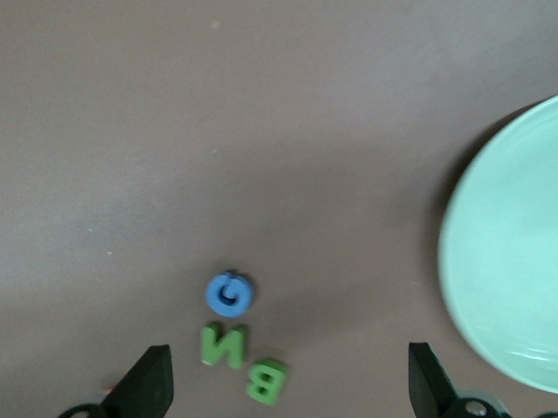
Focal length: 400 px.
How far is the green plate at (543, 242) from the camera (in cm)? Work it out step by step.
Actual size ≈ 18.1 cm
Edges: (542, 103), (542, 388)
Size in pixels = 388 - 103 = 285 px
Depth = focal length · actual size / size in pixels = 400 · 18.1 / 285 = 25.4 cm
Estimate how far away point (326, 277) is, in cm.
28.3
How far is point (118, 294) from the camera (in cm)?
30.0
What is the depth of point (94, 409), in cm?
10.7
